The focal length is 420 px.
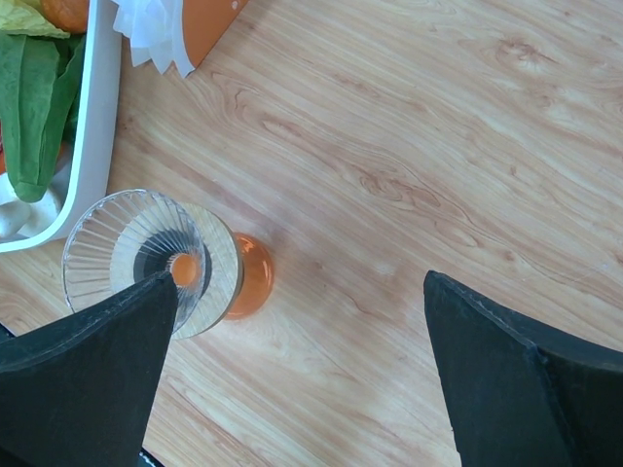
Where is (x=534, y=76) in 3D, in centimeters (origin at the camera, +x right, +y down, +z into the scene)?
(22.3, -15.7, 41.9)

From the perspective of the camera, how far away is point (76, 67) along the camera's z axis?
45.2cm

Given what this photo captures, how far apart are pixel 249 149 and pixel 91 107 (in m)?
0.161

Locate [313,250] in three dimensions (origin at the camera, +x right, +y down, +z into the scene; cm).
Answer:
(0.2, 1.7, 43.0)

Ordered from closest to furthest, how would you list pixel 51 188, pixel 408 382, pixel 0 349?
pixel 0 349, pixel 408 382, pixel 51 188

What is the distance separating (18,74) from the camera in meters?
0.410

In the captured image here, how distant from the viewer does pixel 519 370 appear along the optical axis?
8.3cm

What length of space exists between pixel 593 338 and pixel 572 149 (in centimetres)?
17.8

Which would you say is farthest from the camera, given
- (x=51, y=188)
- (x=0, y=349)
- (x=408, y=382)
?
(x=51, y=188)

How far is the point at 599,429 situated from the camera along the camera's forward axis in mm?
62

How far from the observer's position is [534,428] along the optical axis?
78 mm

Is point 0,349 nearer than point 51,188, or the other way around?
point 0,349

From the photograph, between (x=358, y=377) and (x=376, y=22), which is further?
(x=376, y=22)

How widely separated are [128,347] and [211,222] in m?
0.197

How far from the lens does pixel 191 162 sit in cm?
46.0

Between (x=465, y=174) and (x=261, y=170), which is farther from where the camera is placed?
(x=261, y=170)

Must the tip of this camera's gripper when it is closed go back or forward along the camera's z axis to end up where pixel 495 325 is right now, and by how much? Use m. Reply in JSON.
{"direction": "back", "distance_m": 0.056}

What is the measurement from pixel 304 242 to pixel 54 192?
27.5 centimetres

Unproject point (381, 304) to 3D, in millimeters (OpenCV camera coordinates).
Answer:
(68, 69, 414)

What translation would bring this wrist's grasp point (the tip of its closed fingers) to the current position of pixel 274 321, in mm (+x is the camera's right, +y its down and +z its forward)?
(-28, 73, 278)

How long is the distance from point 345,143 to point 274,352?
0.747 feet

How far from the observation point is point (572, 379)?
0.067 metres

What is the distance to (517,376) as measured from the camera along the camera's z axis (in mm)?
84

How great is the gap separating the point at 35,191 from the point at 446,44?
1.431 ft

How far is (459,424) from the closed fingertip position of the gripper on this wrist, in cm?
7.0

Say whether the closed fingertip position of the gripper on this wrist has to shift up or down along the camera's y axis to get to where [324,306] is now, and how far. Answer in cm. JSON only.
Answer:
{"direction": "down", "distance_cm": 5.7}

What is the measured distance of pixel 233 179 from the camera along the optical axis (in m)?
0.451
